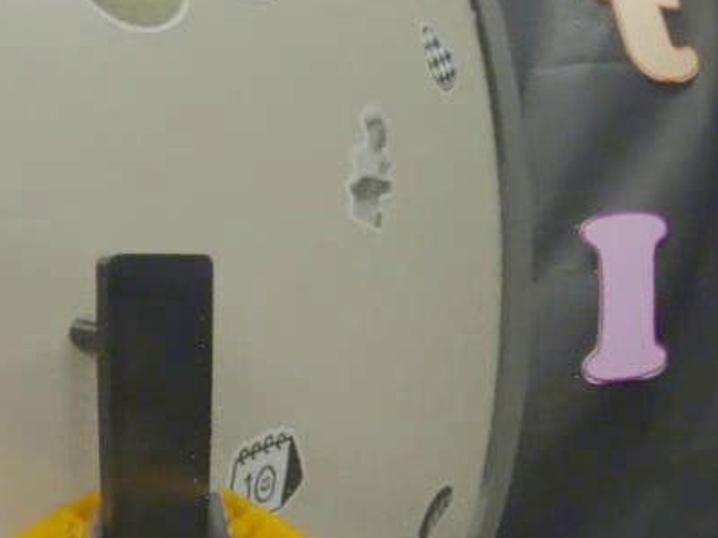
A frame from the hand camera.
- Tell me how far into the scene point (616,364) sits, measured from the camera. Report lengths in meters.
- 0.932 meters
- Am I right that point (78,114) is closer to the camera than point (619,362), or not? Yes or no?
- yes
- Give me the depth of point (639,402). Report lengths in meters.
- 0.923 meters
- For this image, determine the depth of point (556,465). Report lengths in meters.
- 0.952 meters
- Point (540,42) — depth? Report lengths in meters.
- 0.943 meters
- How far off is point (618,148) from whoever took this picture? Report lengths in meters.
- 0.925 meters
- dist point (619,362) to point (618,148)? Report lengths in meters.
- 0.395 meters
